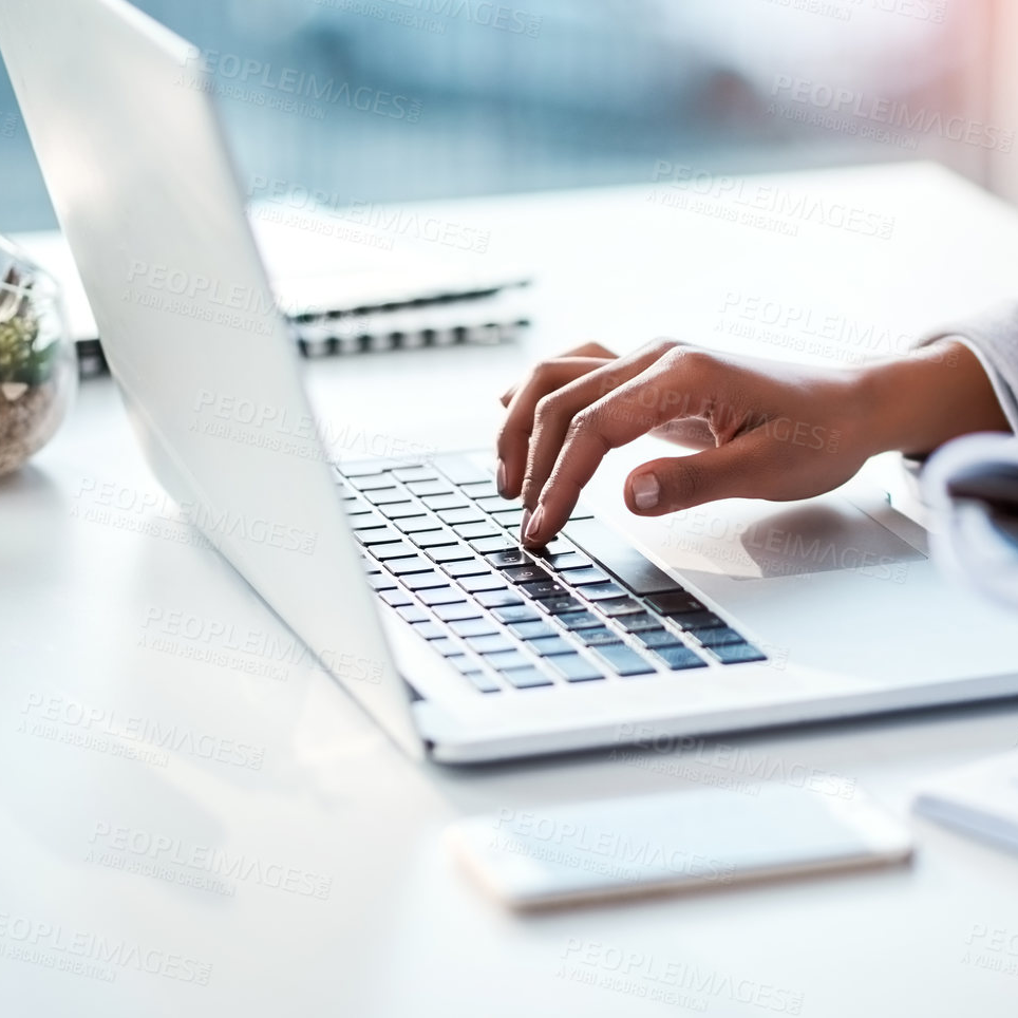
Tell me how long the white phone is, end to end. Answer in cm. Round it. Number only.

13

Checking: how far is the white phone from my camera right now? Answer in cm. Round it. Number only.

87

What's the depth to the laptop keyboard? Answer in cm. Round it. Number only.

103

